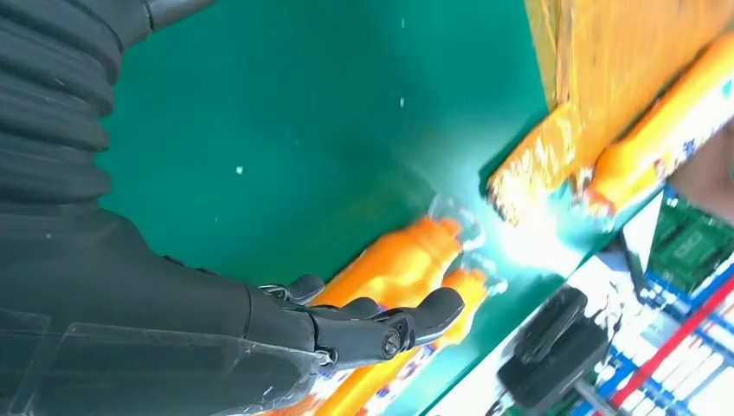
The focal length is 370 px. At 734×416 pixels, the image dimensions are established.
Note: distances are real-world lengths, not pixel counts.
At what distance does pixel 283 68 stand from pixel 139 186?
0.114m

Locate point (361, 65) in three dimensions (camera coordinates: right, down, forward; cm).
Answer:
(-0.3, -10.2, 25.9)

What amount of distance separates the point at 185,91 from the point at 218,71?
2.2cm

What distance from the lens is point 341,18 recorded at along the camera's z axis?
9.24 inches

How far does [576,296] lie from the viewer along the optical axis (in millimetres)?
716

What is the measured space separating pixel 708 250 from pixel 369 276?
2.584m

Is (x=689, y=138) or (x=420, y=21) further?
(x=689, y=138)

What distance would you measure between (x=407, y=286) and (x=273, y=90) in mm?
194

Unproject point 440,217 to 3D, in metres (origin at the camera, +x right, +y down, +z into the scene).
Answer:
(0.071, 0.004, 0.352)

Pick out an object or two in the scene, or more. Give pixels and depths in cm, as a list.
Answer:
- green table (286, 130): 25.7 cm

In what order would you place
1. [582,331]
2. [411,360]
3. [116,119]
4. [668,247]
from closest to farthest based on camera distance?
[116,119], [411,360], [582,331], [668,247]

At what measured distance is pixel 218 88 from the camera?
220 millimetres

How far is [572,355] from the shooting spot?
0.794 m

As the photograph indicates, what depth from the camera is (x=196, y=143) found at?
0.757 ft

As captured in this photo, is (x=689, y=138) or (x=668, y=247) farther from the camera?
(x=668, y=247)

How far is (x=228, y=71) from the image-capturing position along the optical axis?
21.8cm

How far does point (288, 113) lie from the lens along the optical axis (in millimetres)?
251

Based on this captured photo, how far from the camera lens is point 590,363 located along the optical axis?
83.0 cm
